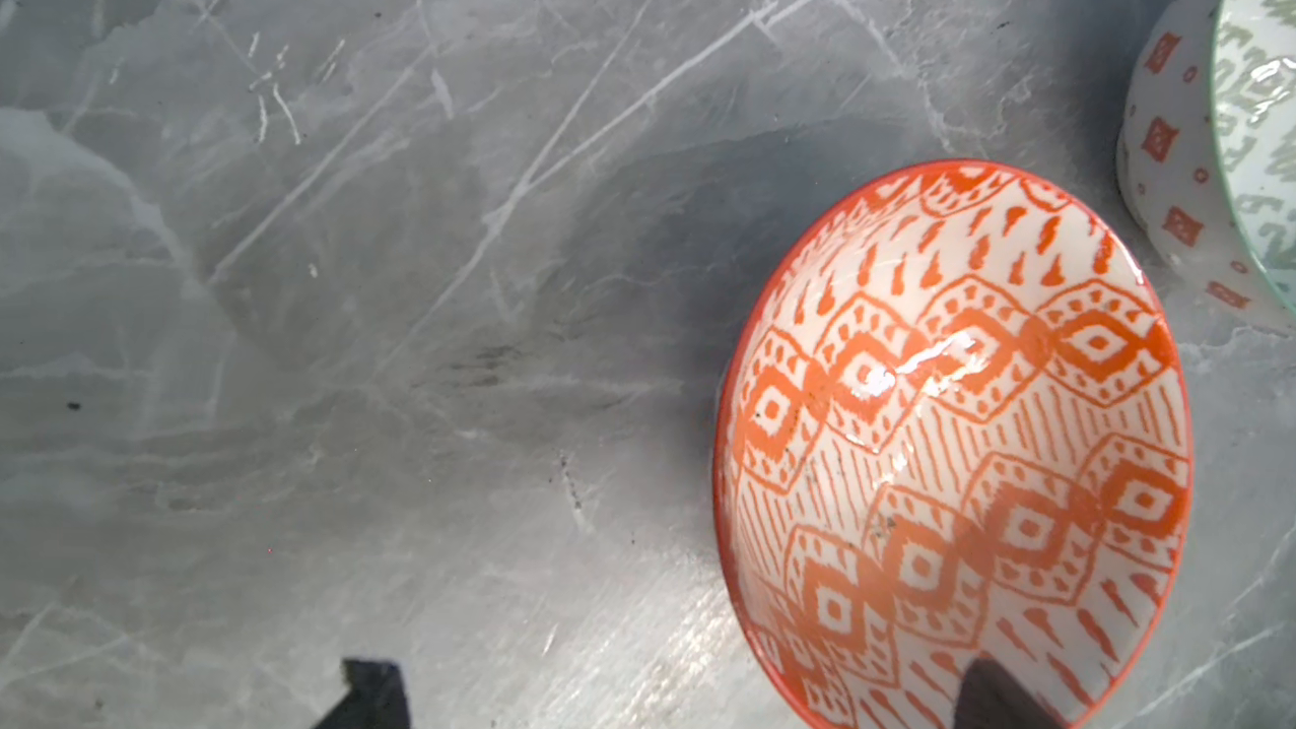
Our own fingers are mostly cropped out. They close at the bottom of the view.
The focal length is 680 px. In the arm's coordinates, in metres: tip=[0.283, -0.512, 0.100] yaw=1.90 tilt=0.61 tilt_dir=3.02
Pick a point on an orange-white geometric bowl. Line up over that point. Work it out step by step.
Orange-white geometric bowl: pixel (952, 444)
Going straight down, the gripper lands at: (585, 555)
Error right in the image ≈ 0.097 m
Error up in the image ≈ 0.024 m
Image right, in the arm's axes = (cos(yaw), sin(yaw)) = (cos(1.90), sin(1.90)) = (-0.323, 0.946)
Image up, in the arm's axes = (-sin(yaw), cos(yaw)) = (-0.946, -0.323)
Move = error right × image right + error up × image up = 0.097 × (-0.323, 0.946) + 0.024 × (-0.946, -0.323) = (-0.054, 0.084) m
Goal = tip + move = (0.283, -0.512) + (-0.054, 0.084) = (0.229, -0.428) m
Distance to move = √((-0.054)² + 0.084²) = 0.100 m
Lined up already (within 0.02 m)? 0.100 ≥ 0.02, so no
